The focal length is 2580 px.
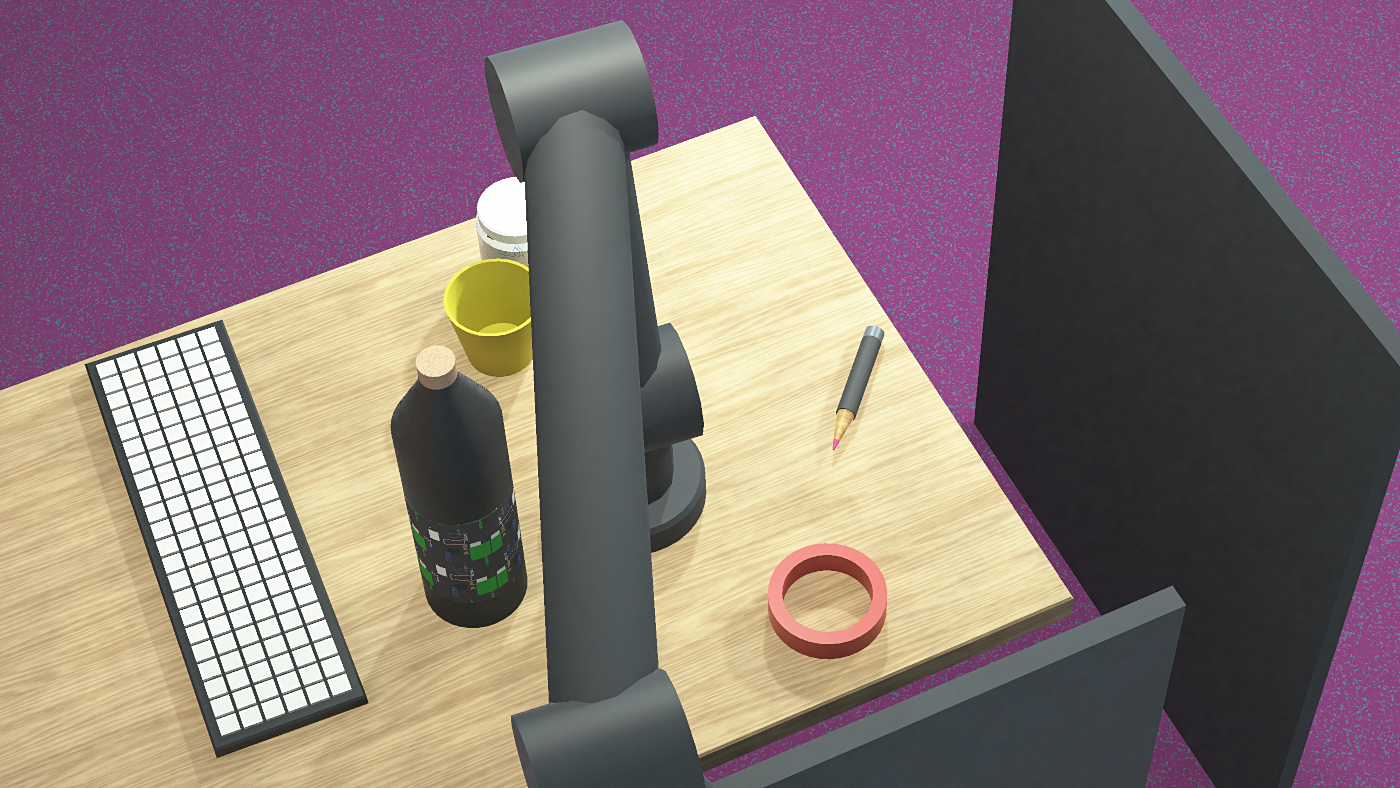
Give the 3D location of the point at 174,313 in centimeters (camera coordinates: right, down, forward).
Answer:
(-67.0, -10.3, 328.9)

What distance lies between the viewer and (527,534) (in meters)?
2.23

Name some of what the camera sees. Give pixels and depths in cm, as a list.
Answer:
- marker (857, 380): 229.6 cm
- bottle (459, 494): 201.8 cm

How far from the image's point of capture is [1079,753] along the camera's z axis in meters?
2.10

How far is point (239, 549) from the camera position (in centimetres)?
221.0

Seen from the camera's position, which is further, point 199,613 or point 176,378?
point 176,378

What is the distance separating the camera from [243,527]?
222.6cm

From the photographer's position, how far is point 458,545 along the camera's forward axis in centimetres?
207.3

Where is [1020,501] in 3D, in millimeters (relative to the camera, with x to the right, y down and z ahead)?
(382, 128, 3076)

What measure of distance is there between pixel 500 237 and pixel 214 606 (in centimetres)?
41.6

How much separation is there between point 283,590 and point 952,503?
57.8 centimetres

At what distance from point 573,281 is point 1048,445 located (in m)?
1.19

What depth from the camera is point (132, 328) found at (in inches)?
129.01

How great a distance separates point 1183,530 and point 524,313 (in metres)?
0.76

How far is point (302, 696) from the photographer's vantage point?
83.42 inches

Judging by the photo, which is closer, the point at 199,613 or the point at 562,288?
the point at 562,288

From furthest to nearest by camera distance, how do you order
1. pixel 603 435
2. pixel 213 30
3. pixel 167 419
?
pixel 213 30 → pixel 167 419 → pixel 603 435

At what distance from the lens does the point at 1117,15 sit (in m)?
2.37
